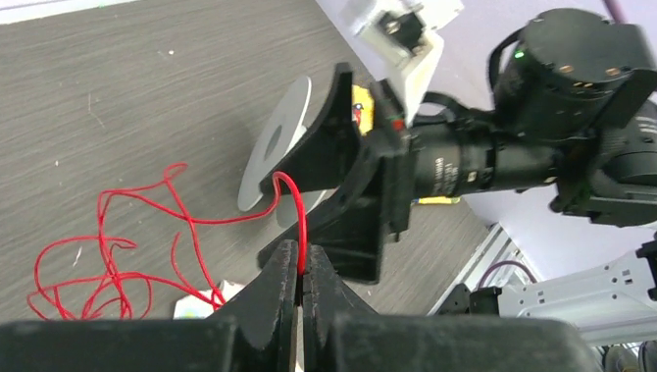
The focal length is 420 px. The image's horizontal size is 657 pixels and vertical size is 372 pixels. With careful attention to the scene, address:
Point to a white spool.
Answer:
(277, 148)

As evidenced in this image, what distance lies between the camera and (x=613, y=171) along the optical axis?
271 mm

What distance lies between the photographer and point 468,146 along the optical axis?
274 millimetres

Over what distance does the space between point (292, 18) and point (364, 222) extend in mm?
723

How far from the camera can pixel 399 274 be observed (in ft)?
2.41

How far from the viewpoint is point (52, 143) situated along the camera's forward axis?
1.696 ft

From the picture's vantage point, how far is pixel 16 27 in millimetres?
554

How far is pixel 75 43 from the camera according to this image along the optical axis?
0.59 meters

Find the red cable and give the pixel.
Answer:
(115,271)

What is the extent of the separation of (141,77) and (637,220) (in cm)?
62.0

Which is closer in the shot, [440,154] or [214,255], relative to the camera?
[440,154]

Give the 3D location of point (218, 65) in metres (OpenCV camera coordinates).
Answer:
(-0.188, -0.205, 0.714)

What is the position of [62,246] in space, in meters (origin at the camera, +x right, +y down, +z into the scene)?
(-0.312, 0.071, 0.476)

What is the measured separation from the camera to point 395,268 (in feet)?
2.41

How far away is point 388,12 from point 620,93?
5.06 inches

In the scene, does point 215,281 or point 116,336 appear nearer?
point 116,336

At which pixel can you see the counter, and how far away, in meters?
(37, 104), 0.527 meters

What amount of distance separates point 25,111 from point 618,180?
622mm

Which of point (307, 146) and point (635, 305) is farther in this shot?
point (635, 305)

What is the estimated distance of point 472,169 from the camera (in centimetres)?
27.5
